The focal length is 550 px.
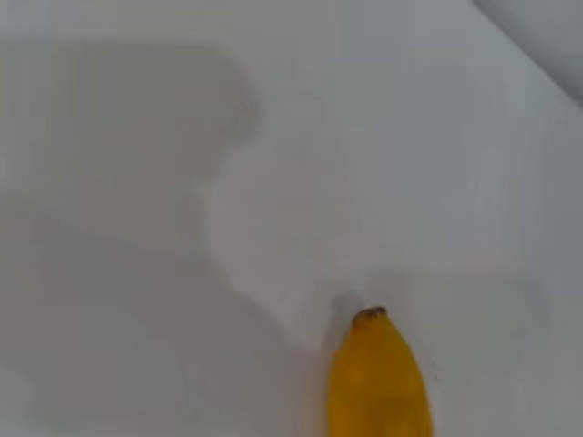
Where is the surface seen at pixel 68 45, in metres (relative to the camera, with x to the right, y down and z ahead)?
(-0.074, -0.060, 0.191)

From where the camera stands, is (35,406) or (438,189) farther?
(438,189)

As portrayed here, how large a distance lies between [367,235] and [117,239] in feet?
0.351

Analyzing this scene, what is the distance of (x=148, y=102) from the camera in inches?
7.95

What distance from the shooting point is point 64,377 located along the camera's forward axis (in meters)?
0.175

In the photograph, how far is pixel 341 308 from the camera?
0.229 meters

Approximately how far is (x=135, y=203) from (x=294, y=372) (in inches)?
3.43

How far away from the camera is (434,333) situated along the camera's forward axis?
25.2 centimetres

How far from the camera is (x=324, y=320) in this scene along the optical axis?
22.3 cm

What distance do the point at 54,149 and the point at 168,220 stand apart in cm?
4.4

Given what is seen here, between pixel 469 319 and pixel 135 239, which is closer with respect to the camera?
pixel 135 239

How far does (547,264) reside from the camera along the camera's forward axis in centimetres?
29.8

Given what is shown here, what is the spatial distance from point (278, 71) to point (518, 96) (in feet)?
0.499

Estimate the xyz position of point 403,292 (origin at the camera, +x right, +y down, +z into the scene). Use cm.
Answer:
(5.2, 3.2, 24.6)

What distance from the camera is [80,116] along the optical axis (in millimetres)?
189

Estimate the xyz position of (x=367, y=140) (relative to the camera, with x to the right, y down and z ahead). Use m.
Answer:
(0.037, -0.036, 0.250)

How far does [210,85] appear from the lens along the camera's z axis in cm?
21.5

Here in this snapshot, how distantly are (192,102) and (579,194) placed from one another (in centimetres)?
23.3

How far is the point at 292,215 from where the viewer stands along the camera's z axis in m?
0.224

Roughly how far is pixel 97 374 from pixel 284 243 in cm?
8.3
